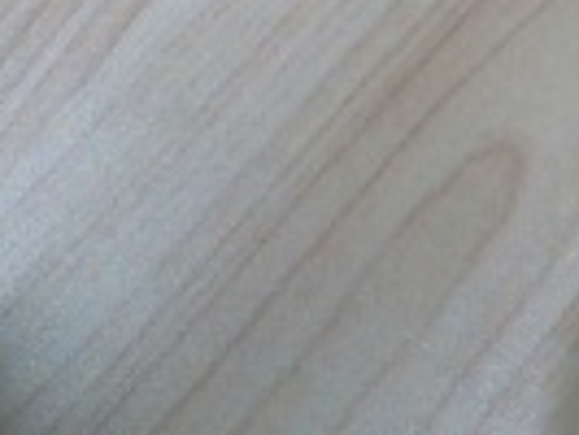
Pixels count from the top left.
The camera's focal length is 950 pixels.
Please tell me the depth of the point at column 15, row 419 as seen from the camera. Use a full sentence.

The point at column 15, row 419 appears at a camera distance of 9.8 centimeters.

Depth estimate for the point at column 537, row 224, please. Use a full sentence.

The camera is separated from the point at column 537, row 224 by 11.3 centimeters.

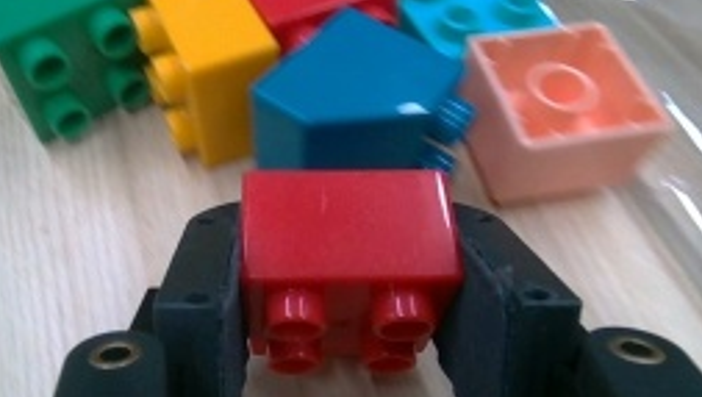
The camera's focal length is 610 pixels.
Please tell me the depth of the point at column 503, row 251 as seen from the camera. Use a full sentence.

The point at column 503, row 251 appears at a camera distance of 7.9 centimeters.

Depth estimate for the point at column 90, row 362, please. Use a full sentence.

The camera is separated from the point at column 90, row 362 by 6.0 centimeters.

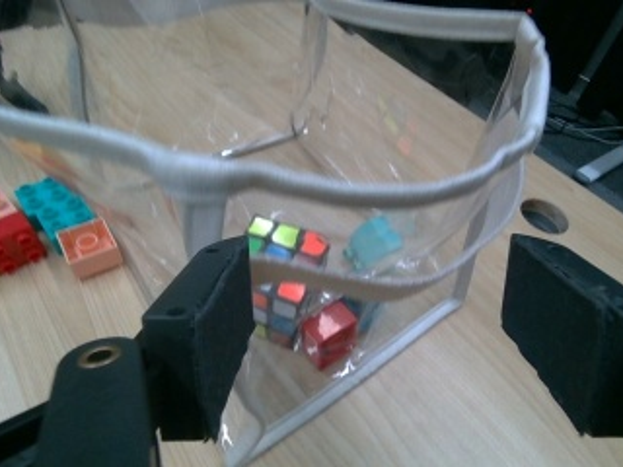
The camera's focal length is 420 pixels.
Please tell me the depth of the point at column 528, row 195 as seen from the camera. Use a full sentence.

The point at column 528, row 195 appears at a camera distance of 42.4 centimeters.

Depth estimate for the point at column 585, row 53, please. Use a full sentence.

The camera is separated from the point at column 585, row 53 by 180.2 centimeters.

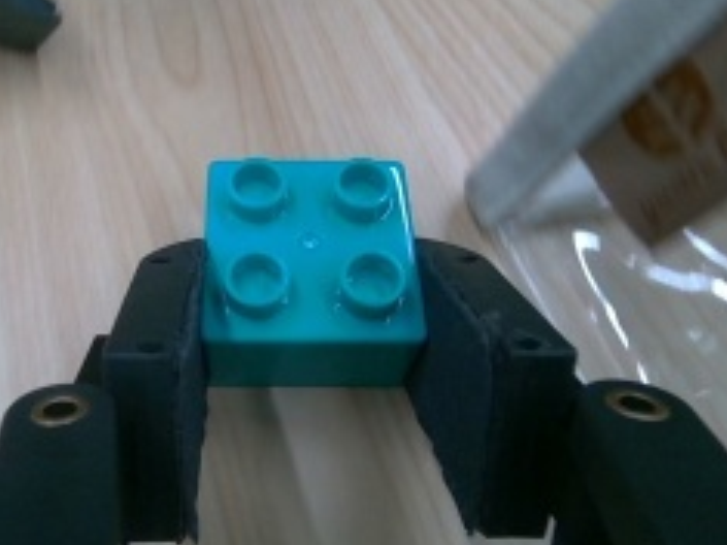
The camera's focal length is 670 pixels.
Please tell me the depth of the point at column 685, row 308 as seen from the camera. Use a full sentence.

The point at column 685, row 308 appears at a camera distance of 12.5 centimeters.

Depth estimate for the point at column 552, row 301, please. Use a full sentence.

The camera is separated from the point at column 552, row 301 by 12.1 centimeters.

